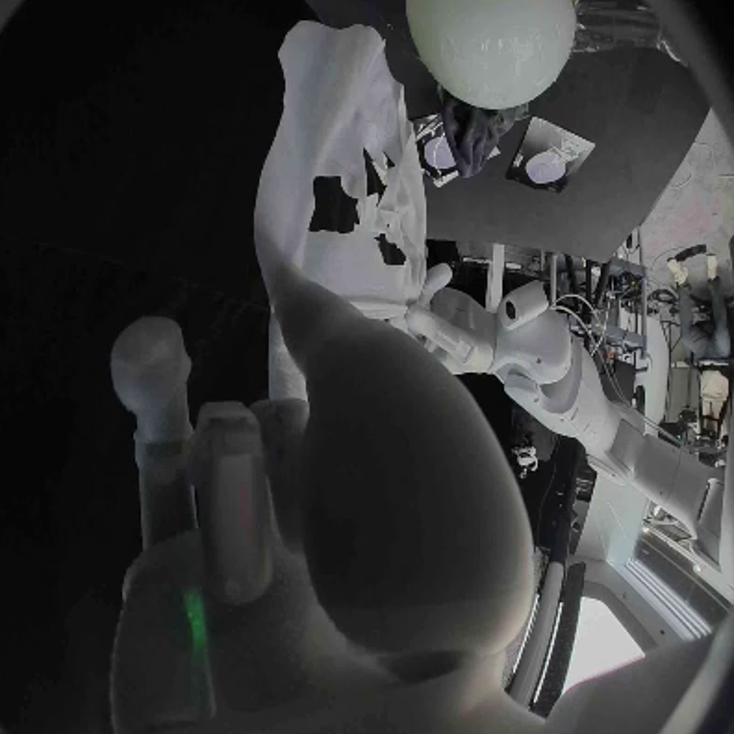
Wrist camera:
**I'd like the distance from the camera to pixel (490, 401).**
250.3 cm

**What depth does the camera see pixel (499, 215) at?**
57.5 cm

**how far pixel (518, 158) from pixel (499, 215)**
19.9 cm

